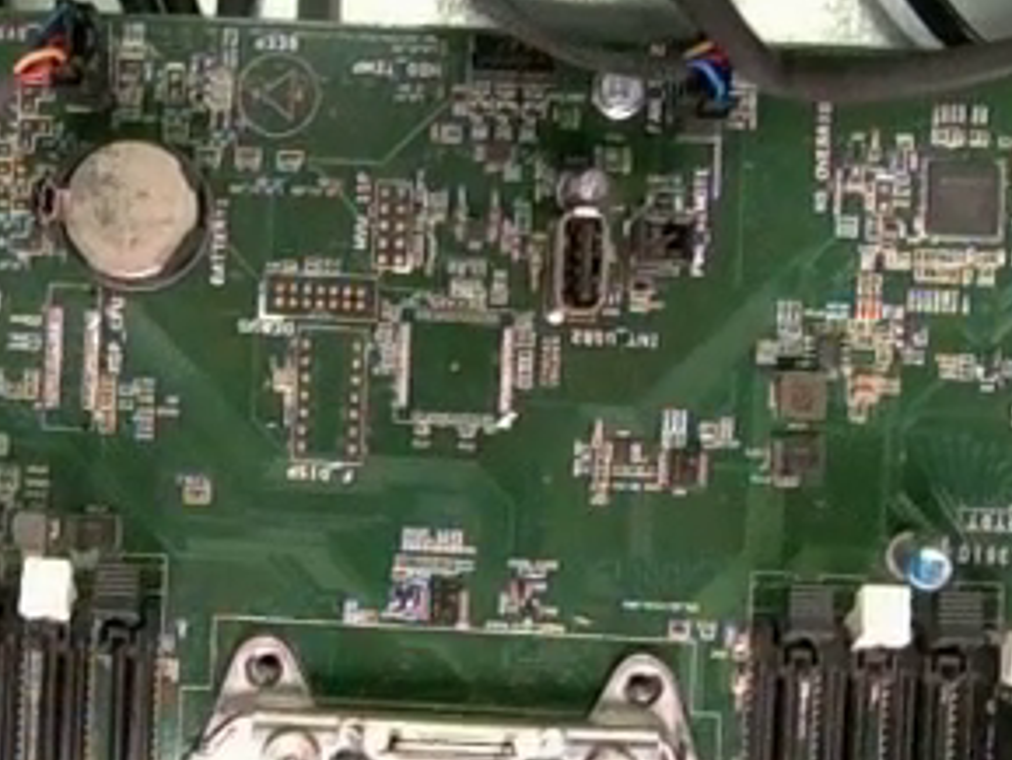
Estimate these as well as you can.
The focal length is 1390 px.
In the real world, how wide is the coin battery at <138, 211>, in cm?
2.0 centimeters
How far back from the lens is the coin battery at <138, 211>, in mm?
201 millimeters
